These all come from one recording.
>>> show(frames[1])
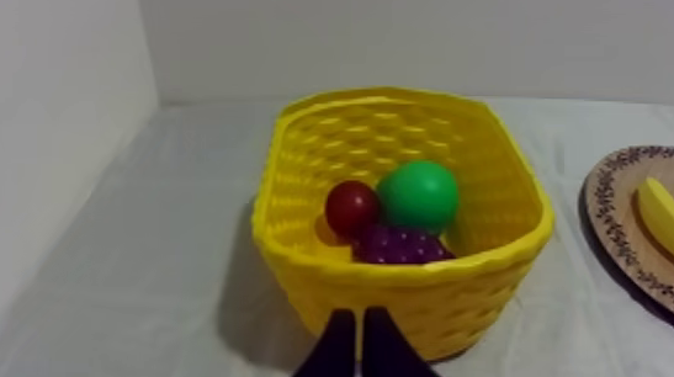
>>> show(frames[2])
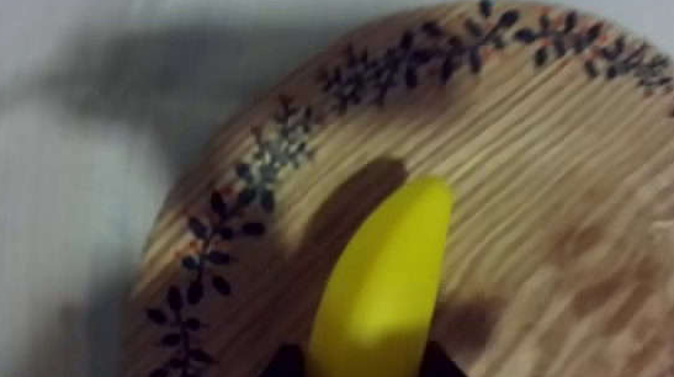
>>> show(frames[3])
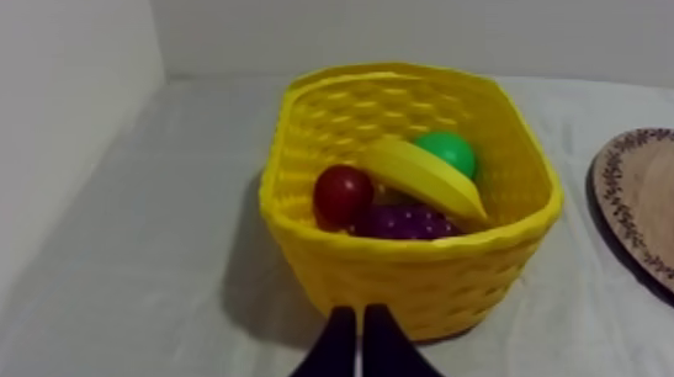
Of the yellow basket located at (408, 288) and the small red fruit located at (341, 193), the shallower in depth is the yellow basket.
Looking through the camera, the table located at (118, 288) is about 0.382 m away.
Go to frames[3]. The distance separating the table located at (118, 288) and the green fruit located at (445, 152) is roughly 0.307 m.
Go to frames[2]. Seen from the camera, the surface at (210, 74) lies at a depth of 0.189 m.
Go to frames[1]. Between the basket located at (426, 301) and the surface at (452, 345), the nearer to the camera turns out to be the basket located at (426, 301).
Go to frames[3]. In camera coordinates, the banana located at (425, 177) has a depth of 0.369 m.
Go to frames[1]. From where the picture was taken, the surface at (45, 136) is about 0.447 m away.
